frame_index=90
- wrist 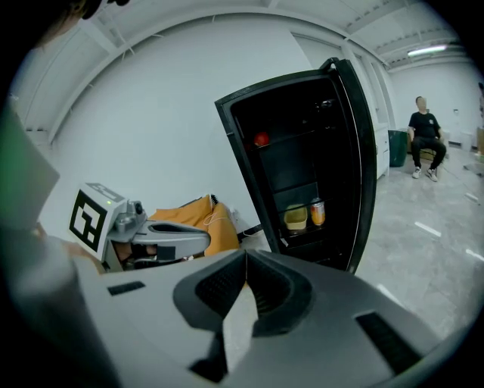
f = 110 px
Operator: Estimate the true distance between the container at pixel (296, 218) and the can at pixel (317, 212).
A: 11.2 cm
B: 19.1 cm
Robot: A
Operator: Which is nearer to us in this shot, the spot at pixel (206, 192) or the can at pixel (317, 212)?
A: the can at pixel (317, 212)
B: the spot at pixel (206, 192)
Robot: A
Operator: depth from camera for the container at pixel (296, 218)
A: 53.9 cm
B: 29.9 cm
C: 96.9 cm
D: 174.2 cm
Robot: A
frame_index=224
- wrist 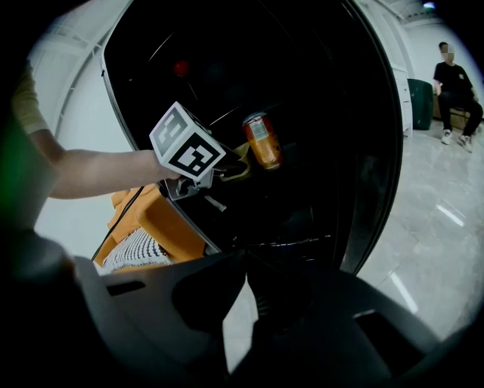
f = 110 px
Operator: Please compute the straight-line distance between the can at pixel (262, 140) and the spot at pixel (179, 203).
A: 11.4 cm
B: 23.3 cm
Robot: B
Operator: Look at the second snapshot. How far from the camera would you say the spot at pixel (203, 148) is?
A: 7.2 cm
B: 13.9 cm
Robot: B
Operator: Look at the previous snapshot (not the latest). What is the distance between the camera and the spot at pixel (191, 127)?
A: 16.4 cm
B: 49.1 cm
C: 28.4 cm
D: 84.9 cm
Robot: D
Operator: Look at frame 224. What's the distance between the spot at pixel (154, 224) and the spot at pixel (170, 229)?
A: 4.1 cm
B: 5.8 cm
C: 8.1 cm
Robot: C
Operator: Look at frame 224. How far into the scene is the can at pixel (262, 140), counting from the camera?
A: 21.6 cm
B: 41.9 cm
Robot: A
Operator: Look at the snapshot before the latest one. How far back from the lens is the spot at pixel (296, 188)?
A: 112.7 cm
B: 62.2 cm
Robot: B
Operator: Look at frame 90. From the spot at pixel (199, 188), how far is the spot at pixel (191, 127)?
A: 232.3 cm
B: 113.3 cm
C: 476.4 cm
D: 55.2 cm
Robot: D
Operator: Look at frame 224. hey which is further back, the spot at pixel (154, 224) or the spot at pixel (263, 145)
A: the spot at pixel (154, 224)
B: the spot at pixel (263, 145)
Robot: A
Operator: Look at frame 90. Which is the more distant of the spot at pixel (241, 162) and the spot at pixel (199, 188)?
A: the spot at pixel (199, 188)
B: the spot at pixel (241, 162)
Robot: A
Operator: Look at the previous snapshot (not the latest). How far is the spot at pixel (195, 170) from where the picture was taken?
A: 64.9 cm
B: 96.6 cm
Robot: B
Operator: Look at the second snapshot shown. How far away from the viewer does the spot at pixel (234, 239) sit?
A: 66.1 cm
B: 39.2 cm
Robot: B
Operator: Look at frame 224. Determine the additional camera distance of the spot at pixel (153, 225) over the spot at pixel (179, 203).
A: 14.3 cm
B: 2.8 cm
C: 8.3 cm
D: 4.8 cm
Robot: A
